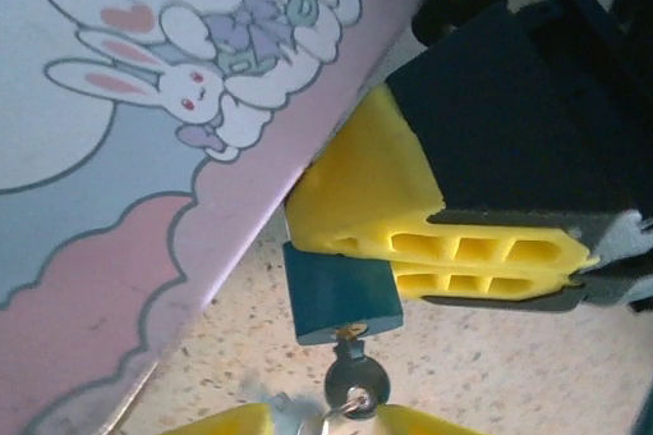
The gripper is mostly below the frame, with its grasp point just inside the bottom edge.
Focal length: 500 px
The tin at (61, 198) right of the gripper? No.
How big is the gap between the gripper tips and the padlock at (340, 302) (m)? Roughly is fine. 0.03 meters.
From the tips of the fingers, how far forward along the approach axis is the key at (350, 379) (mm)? 15 millimeters.
